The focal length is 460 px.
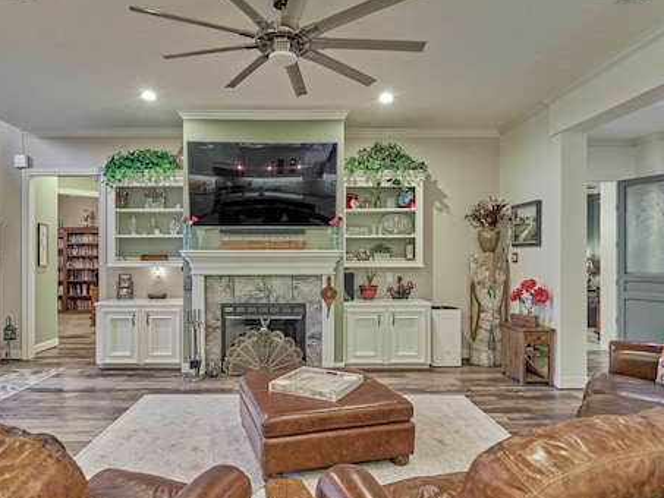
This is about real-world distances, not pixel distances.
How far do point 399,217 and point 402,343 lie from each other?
151cm

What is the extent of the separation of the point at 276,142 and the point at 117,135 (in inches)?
82.8

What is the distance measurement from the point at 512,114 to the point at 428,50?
209 cm

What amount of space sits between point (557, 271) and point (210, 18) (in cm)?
383

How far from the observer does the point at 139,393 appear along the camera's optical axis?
415 centimetres

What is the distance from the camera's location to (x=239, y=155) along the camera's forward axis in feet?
16.2

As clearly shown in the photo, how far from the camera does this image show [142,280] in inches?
218

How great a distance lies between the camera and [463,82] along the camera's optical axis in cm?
422

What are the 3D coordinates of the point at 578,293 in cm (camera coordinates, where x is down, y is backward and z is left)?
(44, -463, -238)

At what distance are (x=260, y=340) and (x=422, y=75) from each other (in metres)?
3.04

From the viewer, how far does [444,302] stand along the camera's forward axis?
5768 mm

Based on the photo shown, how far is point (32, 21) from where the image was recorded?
2.93m

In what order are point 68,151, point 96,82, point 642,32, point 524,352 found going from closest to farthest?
point 642,32 < point 96,82 < point 524,352 < point 68,151

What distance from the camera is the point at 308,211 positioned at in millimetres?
5050

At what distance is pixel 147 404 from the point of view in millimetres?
3791

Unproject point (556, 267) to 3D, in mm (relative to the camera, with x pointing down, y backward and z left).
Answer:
(184, -4664, -2186)

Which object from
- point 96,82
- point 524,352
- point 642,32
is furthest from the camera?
point 524,352

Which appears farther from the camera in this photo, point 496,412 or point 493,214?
point 493,214

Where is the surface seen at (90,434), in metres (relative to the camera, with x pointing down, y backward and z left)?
(1.34, -3.17, 1.75)

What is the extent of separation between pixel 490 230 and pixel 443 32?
285 centimetres

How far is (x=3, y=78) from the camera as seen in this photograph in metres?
3.84

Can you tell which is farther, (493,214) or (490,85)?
(493,214)

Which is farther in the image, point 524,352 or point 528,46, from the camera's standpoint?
point 524,352
